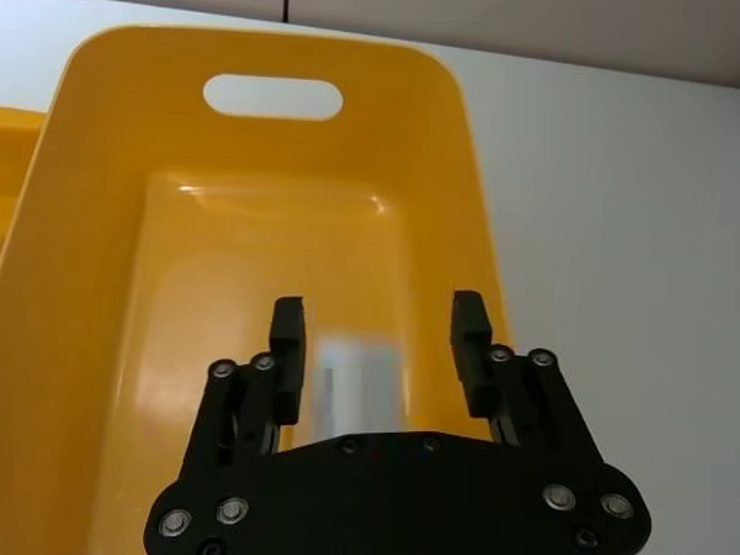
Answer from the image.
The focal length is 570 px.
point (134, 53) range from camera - 0.293 m
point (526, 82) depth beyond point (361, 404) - 0.162 m
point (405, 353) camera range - 0.356 m
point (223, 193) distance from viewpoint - 0.381 m
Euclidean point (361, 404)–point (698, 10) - 0.441 m
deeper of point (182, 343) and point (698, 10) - Point (698, 10)
